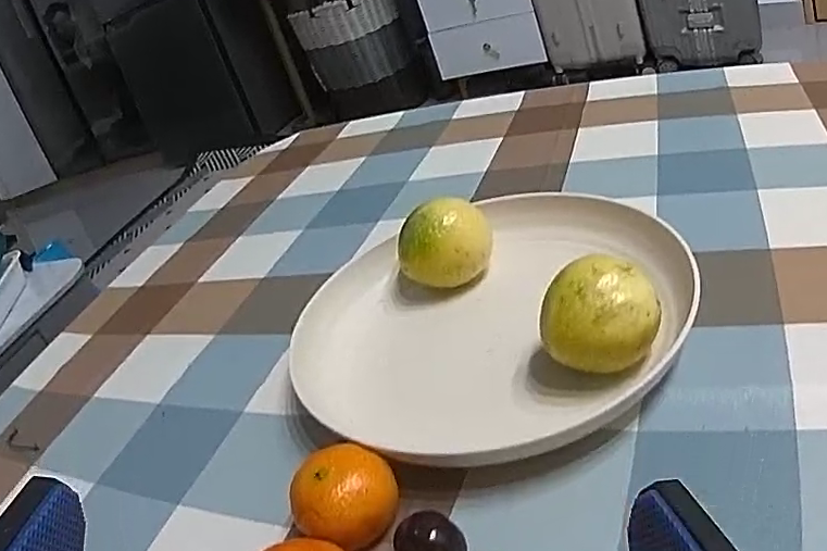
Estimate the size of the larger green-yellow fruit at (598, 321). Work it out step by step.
Physical size ≈ 4.7 cm
Opposite edges: (582, 371), (619, 258)
Size in pixels = √((619 - 582)² + (371 - 258)²) = 119 px
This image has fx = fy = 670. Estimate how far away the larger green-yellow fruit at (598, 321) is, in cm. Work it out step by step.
Depth = focal length × physical size / size in pixels = 670 × 4.7 / 119 = 26.5 cm
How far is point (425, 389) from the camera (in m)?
0.30
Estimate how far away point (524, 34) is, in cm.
181.0
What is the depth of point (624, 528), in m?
0.21
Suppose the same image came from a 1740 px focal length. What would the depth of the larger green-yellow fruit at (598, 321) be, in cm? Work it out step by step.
Depth = focal length × physical size / size in pixels = 1740 × 4.7 / 119 = 68.7 cm
